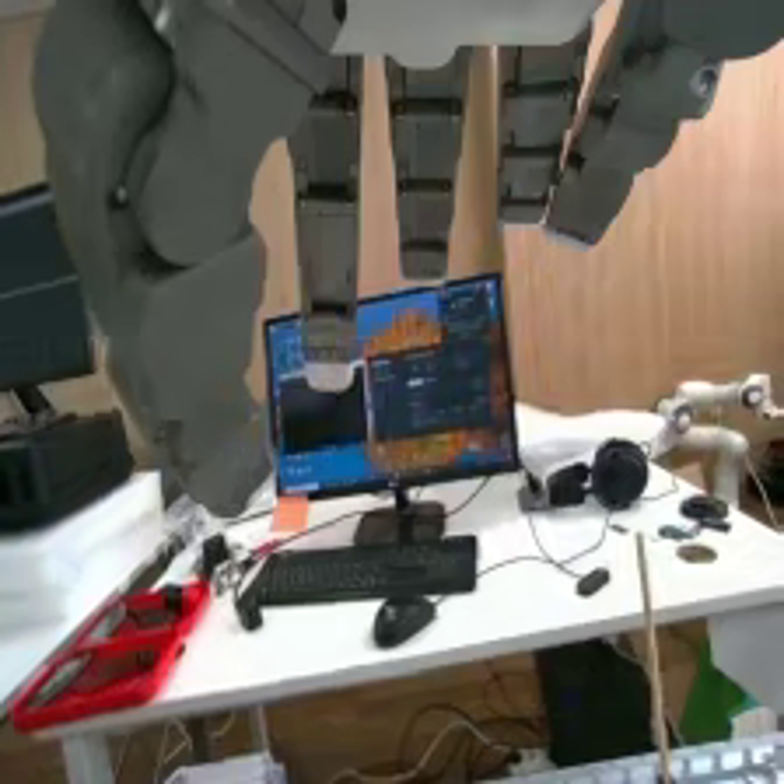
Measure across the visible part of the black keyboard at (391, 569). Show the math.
Physical span ≈ 43.5 cm
Endpoints: (252, 580), (475, 563)
Apparent span = √((475 − 252)² + (580 − 563)²) = 224 px
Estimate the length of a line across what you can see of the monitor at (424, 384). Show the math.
Physical span ≈ 52.4 cm
Endpoints: (272, 400), (509, 376)
Apparent span = √((509 − 272)² + (400 − 376)²) = 238 px
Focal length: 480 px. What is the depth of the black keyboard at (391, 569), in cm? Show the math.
Depth = focal length × physical span ÷ apparent span = 480 × 43.5 ÷ 224 = 93.2 cm
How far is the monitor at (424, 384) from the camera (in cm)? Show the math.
Depth = focal length × physical span ÷ apparent span = 480 × 52.4 ÷ 238 = 105.7 cm
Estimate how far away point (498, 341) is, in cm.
101.5
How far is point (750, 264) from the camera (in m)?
2.56
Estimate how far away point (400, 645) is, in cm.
70.6
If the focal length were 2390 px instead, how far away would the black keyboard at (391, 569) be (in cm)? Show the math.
Depth = focal length × physical span ÷ apparent span = 2390 × 43.5 ÷ 224 = 464.1 cm
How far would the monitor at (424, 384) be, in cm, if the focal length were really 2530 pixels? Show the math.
Depth = focal length × physical span ÷ apparent span = 2530 × 52.4 ÷ 238 = 557.0 cm
